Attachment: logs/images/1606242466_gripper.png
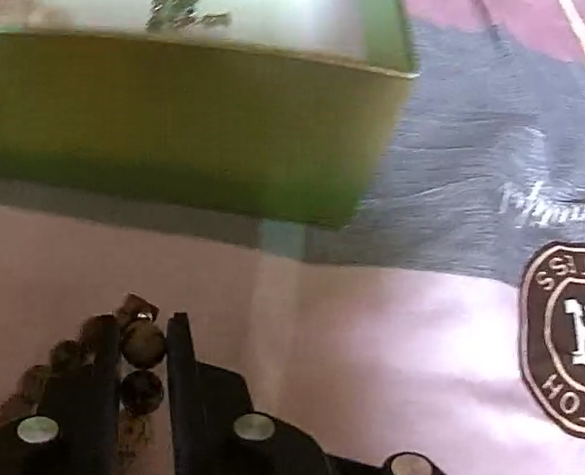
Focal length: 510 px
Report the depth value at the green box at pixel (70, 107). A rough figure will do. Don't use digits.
thirteen centimetres
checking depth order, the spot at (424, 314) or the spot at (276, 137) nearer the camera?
the spot at (276, 137)
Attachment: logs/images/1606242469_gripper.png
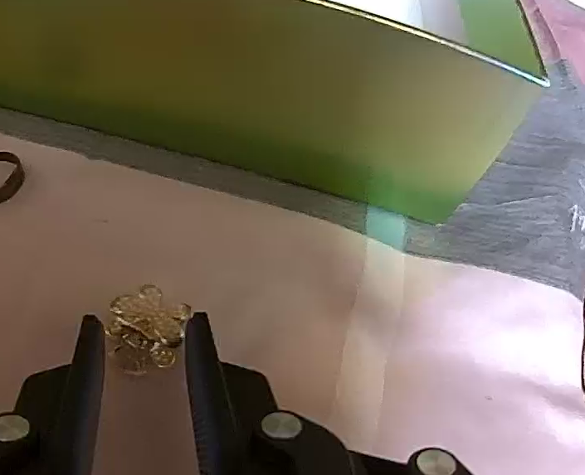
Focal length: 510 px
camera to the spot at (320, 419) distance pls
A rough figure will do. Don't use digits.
fourteen centimetres
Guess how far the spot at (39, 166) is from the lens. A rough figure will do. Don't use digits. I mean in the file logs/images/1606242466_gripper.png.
sixteen centimetres
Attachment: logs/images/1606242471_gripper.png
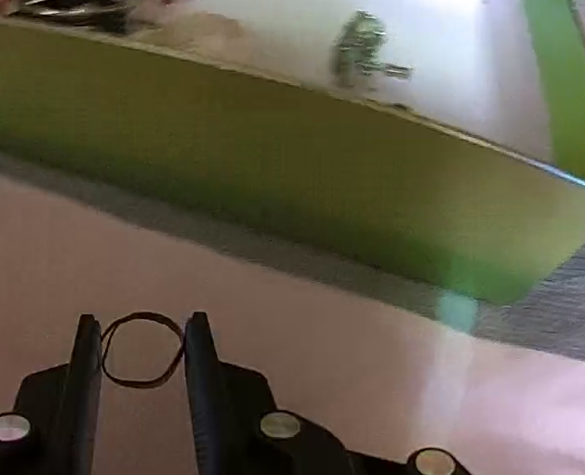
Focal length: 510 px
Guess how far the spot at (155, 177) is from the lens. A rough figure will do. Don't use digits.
seventeen centimetres
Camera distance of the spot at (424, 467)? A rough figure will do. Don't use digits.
nine centimetres
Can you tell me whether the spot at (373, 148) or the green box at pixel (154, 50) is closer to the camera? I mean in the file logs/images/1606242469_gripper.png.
the green box at pixel (154, 50)
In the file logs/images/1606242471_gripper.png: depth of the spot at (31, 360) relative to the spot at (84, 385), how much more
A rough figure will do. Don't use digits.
six centimetres
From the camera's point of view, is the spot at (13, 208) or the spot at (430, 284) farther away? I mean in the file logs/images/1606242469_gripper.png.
the spot at (430, 284)
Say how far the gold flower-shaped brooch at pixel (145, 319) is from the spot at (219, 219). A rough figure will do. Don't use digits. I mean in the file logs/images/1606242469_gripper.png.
four centimetres
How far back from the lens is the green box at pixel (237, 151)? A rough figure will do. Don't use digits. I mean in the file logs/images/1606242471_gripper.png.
fifteen centimetres
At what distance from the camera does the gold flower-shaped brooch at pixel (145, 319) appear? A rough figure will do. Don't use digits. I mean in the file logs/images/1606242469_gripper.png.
thirteen centimetres
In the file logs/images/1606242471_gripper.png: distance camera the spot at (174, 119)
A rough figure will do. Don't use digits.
fourteen centimetres
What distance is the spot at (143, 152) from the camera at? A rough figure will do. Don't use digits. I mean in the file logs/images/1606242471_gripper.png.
sixteen centimetres
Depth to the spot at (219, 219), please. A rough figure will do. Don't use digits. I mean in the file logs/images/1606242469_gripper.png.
sixteen centimetres
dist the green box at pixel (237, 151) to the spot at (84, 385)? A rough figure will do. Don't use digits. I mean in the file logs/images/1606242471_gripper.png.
eight centimetres
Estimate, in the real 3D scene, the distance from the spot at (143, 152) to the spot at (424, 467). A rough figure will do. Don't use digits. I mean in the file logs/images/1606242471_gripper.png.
twelve centimetres
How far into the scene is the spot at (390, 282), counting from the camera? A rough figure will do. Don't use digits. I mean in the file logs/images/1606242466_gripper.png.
seventeen centimetres
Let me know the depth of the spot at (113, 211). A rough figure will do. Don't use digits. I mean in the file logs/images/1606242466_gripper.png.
seventeen centimetres
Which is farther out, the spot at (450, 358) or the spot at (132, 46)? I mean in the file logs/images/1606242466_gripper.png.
the spot at (450, 358)
